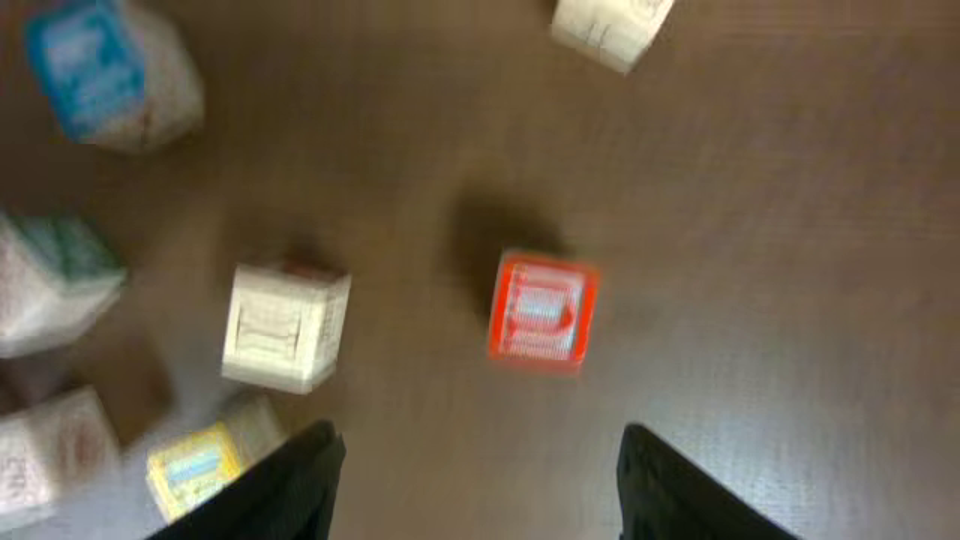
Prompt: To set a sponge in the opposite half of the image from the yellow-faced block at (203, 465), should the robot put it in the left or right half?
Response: right

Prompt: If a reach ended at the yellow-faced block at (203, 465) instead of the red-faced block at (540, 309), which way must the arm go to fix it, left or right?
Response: right

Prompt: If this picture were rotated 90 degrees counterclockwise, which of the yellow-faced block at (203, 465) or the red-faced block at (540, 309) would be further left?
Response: the red-faced block

